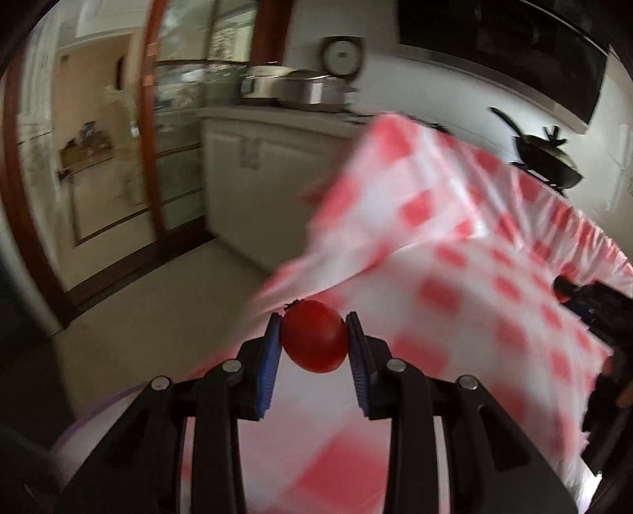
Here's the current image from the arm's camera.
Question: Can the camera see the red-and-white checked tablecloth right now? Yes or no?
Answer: yes

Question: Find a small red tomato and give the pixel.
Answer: column 315, row 336

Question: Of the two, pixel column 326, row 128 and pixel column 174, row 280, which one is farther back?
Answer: pixel column 174, row 280

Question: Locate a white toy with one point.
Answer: not visible

